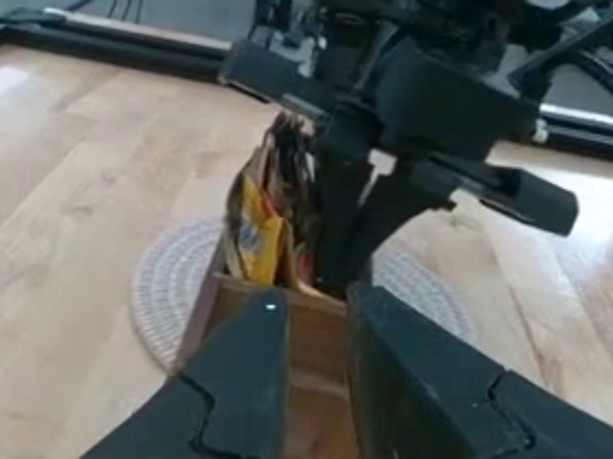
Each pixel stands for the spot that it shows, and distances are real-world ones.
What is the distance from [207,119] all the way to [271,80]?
0.307 metres

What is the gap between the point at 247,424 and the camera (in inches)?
2.59

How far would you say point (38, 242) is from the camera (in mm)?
416

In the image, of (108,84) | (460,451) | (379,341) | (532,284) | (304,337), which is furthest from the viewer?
(108,84)

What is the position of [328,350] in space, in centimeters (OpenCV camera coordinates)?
(0.7, 4.4, 26.6)

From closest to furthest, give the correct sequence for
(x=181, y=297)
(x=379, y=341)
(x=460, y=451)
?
1. (x=460, y=451)
2. (x=379, y=341)
3. (x=181, y=297)

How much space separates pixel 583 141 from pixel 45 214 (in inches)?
20.85

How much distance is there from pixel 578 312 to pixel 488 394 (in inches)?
16.94

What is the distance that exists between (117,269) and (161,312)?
0.153 feet

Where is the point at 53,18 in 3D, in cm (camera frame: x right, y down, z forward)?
(-27.8, -23.1, 74.6)

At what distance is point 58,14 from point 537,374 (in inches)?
24.69

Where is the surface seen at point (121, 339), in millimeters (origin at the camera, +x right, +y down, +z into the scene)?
(-95, 56, 360)

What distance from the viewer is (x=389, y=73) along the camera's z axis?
29.8 centimetres

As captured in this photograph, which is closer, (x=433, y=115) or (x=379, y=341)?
(x=379, y=341)

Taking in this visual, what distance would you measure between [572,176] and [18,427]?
0.544m

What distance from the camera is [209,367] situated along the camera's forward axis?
7.7 cm

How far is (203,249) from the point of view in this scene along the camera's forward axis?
1.463 feet

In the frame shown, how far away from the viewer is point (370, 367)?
0.304 feet

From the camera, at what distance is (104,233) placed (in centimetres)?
43.9

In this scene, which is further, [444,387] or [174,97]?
[174,97]

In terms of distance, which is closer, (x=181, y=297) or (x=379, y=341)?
(x=379, y=341)

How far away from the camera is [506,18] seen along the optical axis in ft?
1.014

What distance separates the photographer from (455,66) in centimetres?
29.2
